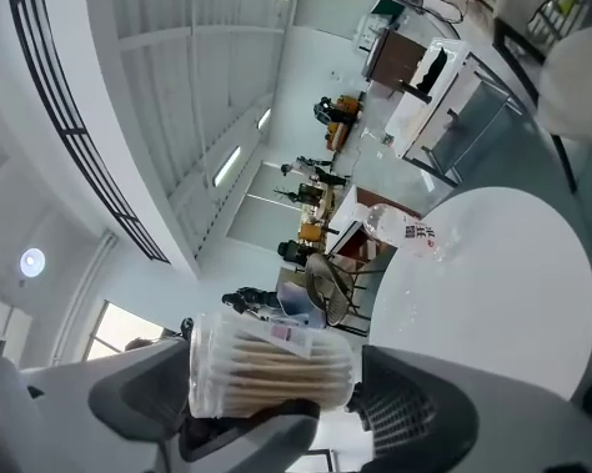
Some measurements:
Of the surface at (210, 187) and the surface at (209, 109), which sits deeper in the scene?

the surface at (210, 187)

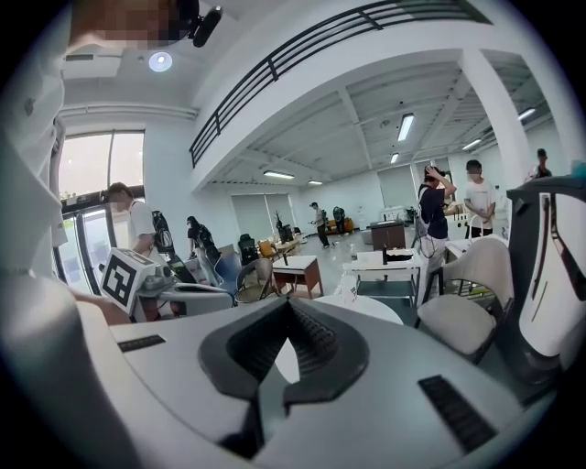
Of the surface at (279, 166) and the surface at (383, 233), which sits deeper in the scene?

the surface at (279, 166)

